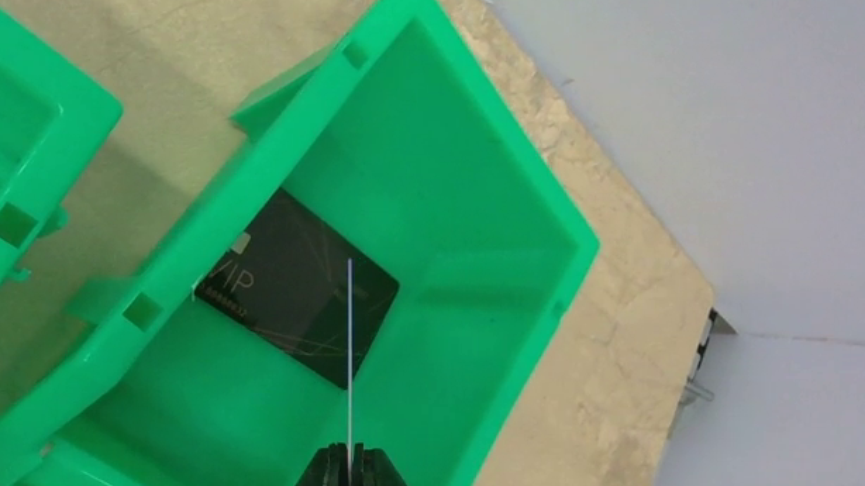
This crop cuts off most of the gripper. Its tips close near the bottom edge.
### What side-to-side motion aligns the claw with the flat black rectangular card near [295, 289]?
The left/right gap between the gripper fingers and the flat black rectangular card near [295, 289] measures 2.2 centimetres left.

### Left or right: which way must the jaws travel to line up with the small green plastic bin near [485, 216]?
To center on the small green plastic bin near [485, 216], the arm must translate right.

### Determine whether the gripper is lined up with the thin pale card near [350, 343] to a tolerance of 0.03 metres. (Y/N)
N

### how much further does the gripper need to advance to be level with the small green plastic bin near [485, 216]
Along where the gripper points, the separation between its tips and the small green plastic bin near [485, 216] is 12.1 centimetres.

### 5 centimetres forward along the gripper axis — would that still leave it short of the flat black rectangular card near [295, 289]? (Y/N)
Y

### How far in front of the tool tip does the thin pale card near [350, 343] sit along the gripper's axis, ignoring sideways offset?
Moving straight along its axis, the tool tip reaches the level of the thin pale card near [350, 343] after 10.2 centimetres.

